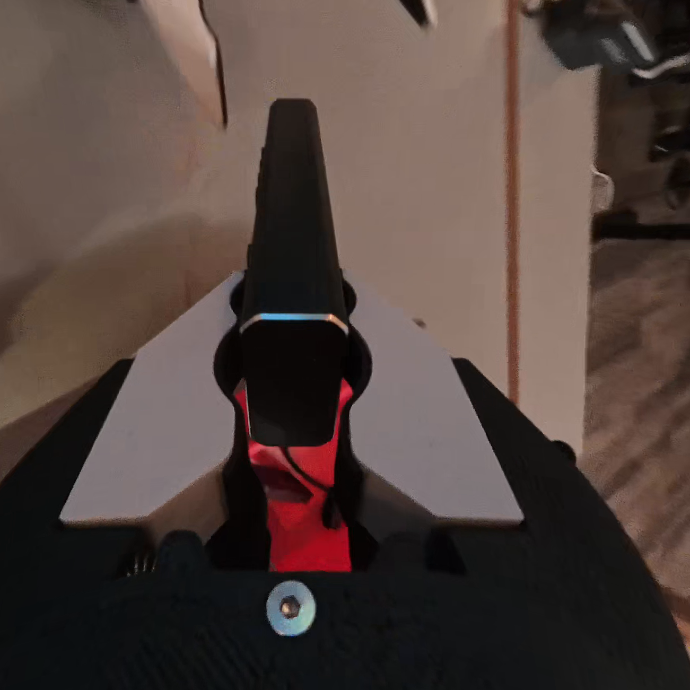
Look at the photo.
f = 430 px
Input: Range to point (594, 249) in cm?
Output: 203
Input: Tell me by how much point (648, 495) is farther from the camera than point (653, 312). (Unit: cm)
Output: 50
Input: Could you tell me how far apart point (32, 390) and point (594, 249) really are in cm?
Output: 224
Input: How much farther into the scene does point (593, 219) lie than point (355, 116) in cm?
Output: 161
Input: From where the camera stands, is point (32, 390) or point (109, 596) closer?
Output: point (109, 596)
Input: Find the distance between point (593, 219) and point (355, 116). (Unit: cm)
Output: 196
